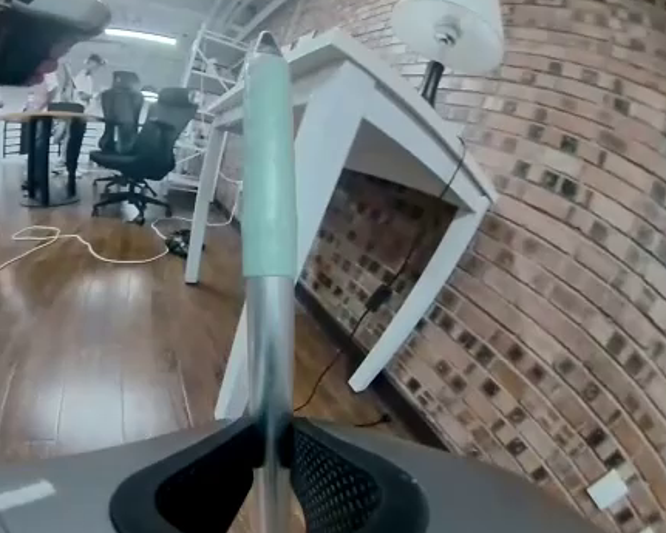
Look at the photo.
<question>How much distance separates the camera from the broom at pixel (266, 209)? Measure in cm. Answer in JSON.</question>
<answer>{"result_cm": 9.4}</answer>
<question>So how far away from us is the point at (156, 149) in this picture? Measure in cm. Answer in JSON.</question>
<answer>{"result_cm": 131.7}</answer>
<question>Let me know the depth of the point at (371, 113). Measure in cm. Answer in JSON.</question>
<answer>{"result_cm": 28.3}</answer>
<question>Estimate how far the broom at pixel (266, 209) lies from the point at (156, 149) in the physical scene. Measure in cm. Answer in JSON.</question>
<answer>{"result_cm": 190.8}</answer>
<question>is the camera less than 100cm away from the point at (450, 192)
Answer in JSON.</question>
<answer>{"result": true}</answer>
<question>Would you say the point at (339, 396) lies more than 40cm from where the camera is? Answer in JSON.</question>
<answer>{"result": true}</answer>
